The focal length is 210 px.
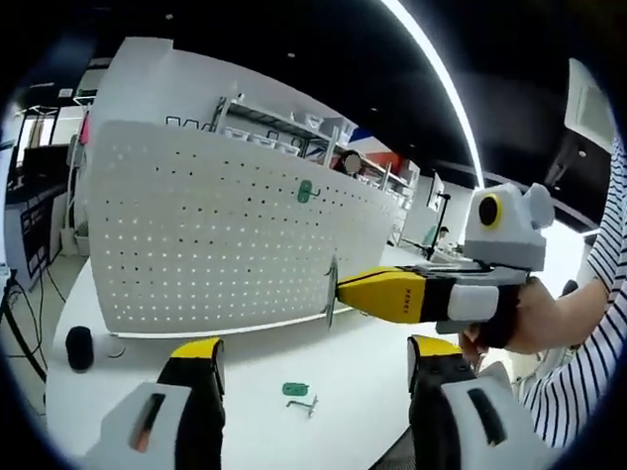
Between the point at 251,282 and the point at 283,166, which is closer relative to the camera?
the point at 283,166

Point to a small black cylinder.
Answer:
(80, 347)

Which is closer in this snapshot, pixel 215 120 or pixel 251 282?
pixel 251 282

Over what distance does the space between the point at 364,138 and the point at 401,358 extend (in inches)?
164.86

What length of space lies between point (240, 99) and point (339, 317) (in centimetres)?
226.7

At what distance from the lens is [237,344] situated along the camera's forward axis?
14.34 inches

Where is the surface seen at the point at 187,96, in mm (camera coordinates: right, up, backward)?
(-1539, 1720, -1809)

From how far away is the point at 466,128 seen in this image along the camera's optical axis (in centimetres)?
210.1

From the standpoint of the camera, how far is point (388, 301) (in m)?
0.103

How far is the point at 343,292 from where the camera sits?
115 millimetres

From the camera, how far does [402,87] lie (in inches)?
86.53

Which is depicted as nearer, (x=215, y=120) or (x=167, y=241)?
(x=167, y=241)

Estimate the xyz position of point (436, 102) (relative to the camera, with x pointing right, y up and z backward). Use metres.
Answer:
(1.790, 1.965, -2.226)

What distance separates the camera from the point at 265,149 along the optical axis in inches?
12.33

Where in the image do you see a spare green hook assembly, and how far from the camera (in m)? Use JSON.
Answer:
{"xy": [299, 393], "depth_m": 0.287}

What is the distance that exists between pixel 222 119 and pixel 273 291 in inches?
79.56

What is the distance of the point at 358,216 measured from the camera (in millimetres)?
501

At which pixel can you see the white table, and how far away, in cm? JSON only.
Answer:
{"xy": [262, 363], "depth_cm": 33.8}

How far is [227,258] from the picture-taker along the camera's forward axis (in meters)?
0.338

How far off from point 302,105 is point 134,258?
3324 millimetres
